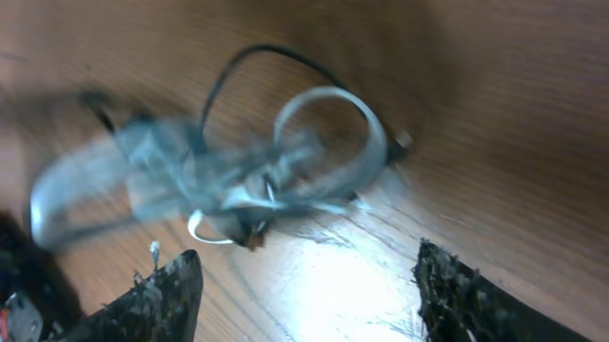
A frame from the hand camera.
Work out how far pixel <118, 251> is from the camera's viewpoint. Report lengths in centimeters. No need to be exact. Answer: 28 centimeters from the camera.
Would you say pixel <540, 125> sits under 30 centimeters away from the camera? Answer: yes
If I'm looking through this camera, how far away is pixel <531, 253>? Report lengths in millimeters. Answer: Looks like 139 millimeters.
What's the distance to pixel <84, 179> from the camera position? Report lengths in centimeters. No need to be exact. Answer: 32 centimeters from the camera.
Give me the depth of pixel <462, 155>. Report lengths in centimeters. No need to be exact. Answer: 15 centimeters from the camera.
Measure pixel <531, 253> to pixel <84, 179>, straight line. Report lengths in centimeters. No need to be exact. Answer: About 38 centimeters, straight-line.
